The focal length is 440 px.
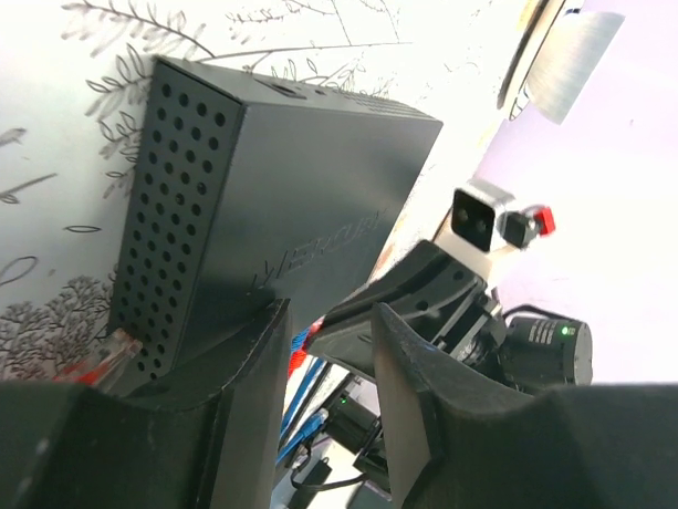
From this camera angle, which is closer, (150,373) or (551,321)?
(150,373)

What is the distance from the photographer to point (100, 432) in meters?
0.04

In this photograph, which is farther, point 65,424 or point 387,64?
point 387,64

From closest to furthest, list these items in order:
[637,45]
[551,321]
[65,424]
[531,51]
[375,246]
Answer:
[65,424] < [375,246] < [551,321] < [531,51] < [637,45]

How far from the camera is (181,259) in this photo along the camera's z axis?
9.7 cm

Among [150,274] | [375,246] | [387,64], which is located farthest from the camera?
[375,246]

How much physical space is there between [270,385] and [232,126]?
5.8cm

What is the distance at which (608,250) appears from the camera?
63.9 centimetres

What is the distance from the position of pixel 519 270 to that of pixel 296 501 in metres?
0.49

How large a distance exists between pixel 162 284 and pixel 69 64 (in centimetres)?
4.9

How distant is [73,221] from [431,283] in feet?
0.77

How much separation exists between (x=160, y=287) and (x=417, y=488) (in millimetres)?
71

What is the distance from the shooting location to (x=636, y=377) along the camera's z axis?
66.9cm

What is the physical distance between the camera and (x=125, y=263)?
106mm

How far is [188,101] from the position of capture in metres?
0.09

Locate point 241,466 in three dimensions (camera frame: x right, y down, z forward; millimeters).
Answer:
(-16, 35, 71)

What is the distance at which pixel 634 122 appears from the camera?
592 millimetres

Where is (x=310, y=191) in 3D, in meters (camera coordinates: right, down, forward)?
(-0.008, -0.018, 0.123)

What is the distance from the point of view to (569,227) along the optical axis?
2.155ft

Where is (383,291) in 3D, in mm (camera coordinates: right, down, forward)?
(30, 25, 296)

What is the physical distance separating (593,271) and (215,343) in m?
0.68

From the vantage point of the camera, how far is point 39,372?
0.10 meters

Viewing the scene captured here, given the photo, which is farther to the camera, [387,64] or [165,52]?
[387,64]
